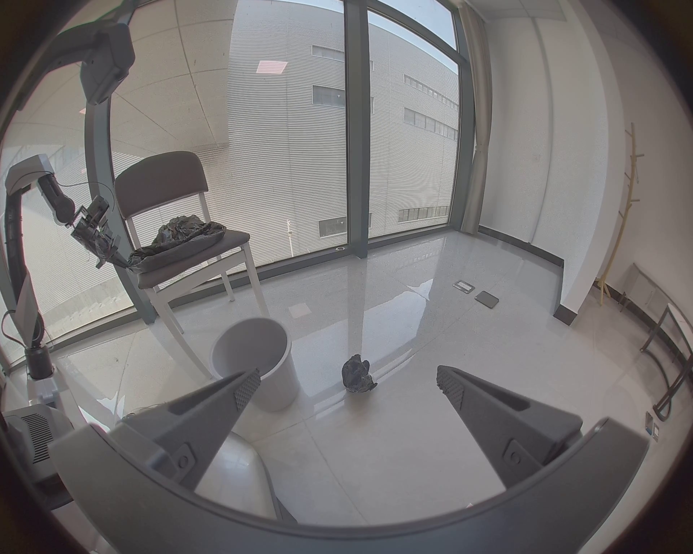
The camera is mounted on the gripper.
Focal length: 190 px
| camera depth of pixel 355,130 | 99.7 cm |
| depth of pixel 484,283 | 109.1 cm |
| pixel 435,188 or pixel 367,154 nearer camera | pixel 367,154 |
